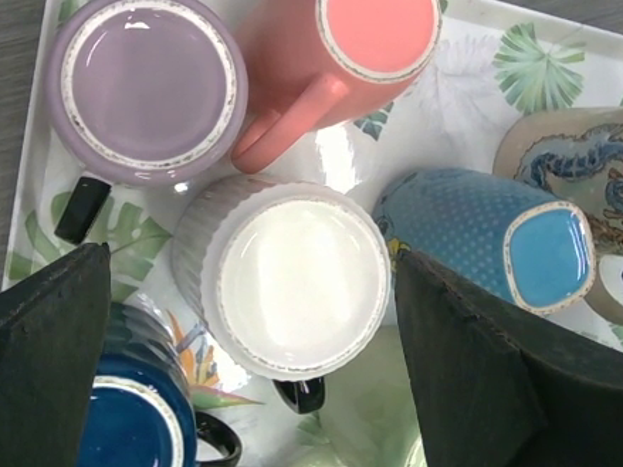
**Question:** To bring the mug at pixel <146, 83> to the middle of the view, should the viewport pan right or left?
**Answer:** left

**Question:** After a vertical flip of this frame, where would the mug at pixel <146, 83> appear: left or right?
**Answer:** left

